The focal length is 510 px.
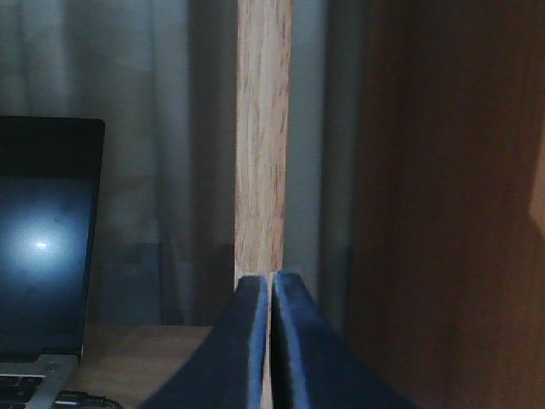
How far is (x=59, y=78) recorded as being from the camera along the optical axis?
56.2 centimetres

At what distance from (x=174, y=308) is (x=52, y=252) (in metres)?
0.200

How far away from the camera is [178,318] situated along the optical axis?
628 mm

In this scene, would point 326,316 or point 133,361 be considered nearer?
point 133,361

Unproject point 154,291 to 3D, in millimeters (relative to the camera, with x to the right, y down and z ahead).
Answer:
(-143, 105, 627)

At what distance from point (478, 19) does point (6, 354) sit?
0.457m

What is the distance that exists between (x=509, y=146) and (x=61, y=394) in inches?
14.39

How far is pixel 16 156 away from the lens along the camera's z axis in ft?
1.599

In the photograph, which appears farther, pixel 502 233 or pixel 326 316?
pixel 326 316

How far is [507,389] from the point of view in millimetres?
329

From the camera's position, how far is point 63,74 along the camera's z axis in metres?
0.561

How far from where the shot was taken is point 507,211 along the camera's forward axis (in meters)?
0.328

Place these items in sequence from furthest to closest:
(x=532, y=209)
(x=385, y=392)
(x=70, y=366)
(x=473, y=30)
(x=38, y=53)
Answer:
(x=38, y=53), (x=70, y=366), (x=473, y=30), (x=532, y=209), (x=385, y=392)

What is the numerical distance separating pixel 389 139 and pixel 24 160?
37.2 centimetres

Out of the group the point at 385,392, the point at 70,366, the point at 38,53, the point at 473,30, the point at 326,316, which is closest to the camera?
the point at 385,392

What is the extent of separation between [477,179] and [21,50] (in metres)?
0.479

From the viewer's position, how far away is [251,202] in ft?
0.633

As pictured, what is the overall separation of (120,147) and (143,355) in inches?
9.39

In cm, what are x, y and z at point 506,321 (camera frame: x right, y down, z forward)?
(14.6, 7.3, 32.9)

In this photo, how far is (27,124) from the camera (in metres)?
0.513

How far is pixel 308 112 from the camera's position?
61.8 cm

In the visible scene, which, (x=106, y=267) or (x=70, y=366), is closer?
(x=70, y=366)

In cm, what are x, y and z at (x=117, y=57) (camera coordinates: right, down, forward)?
(-17.1, -16.3, 56.5)
